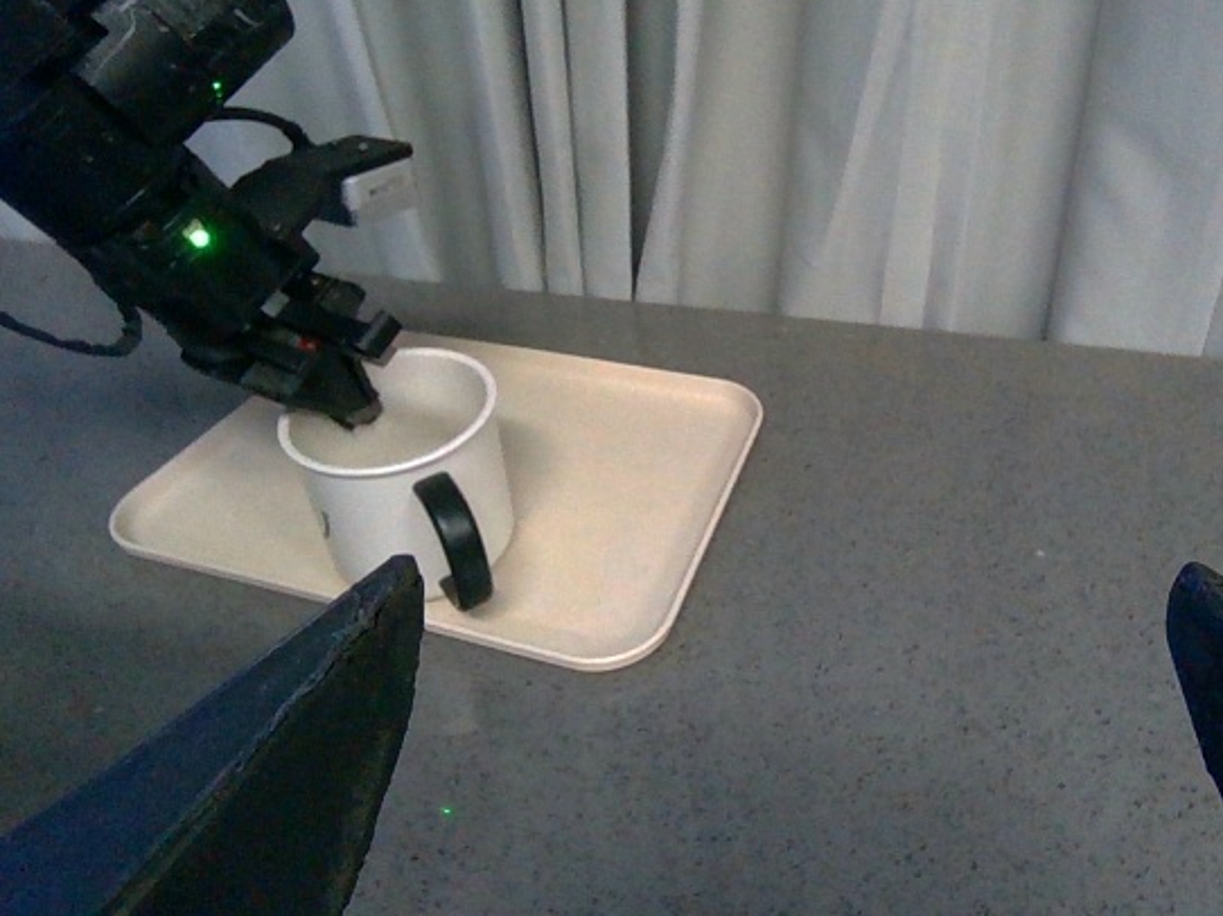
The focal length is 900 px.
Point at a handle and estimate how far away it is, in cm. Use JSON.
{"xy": [468, 587], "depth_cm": 37.7}
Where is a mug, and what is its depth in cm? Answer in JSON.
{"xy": [414, 481], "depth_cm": 38.2}
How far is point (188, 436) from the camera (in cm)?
53.4
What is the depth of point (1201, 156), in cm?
51.0
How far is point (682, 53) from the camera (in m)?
0.553
